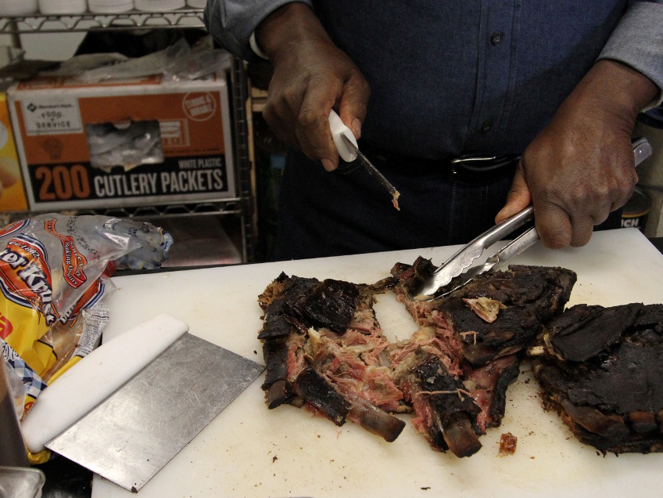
(1) I'm trying to figure out how much farther back the cardboard box seen at (128, 123) is than the piece of burnt meat seen at (631, 369). Any idea? No need to be exact. Don't use digits.
Solution: Four hundred six millimetres
(2) I need the actual distance from the plastic wrapper seen at (164, 63) to the metal tongs seen at (490, 239), not the on-screen one. No need to be exact. Don't use digits.
Solution: Five hundred forty-one millimetres
(3) Do you think the plastic wrapper seen at (164, 63) or the metal tongs seen at (490, 239) is closer to the camera?
Solution: The metal tongs
(4) The surface at (440, 333) is it farther from camera than the surface at (24, 108)? Answer yes or no.
Solution: No
